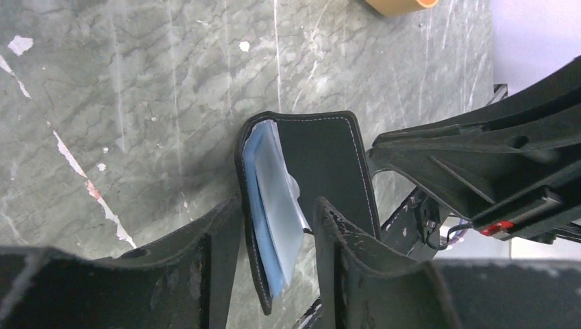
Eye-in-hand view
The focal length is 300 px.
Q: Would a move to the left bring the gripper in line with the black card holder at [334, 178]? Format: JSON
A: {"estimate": false}
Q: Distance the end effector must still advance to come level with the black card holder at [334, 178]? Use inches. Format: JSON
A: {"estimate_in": 1.6}
